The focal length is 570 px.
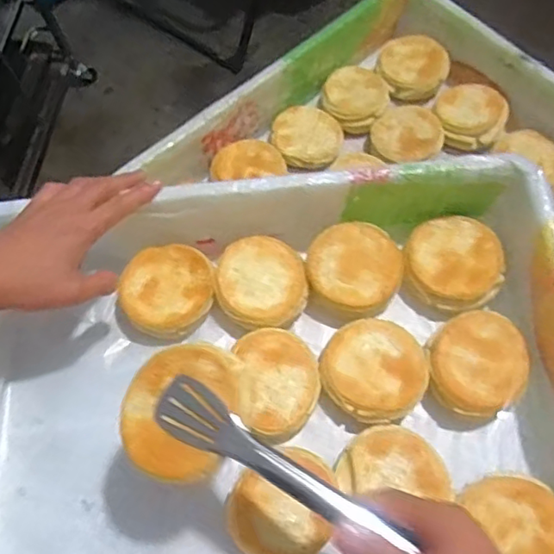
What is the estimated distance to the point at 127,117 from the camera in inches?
77.42

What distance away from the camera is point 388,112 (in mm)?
838

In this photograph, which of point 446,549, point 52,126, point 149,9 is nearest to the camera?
point 446,549

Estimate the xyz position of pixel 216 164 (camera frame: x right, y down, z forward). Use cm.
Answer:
(-8.5, -15.8, 80.3)

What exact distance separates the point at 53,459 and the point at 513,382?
46.6cm

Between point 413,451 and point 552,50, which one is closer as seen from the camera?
point 413,451

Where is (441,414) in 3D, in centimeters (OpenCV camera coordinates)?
(16.6, 13.9, 57.7)

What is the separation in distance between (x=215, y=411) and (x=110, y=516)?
0.224 meters

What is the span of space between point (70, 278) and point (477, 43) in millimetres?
666

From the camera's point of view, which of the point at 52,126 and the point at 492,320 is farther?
the point at 52,126

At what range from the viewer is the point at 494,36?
80.8 centimetres

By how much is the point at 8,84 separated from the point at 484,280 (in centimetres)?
148.5

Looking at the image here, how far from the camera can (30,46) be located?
174.7 centimetres

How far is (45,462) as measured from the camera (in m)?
0.582

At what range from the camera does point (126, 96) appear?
1975mm

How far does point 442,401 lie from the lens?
558mm

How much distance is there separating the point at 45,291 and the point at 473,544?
1.258 ft

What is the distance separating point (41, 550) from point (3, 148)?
150.3 cm

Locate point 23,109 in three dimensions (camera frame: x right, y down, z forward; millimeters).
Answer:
(-792, -522, 1783)

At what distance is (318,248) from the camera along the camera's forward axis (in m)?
0.604

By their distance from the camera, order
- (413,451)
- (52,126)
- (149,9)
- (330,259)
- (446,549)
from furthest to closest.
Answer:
1. (149,9)
2. (52,126)
3. (330,259)
4. (413,451)
5. (446,549)

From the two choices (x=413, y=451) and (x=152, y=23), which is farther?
(x=152, y=23)

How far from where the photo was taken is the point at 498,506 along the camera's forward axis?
51.8 centimetres
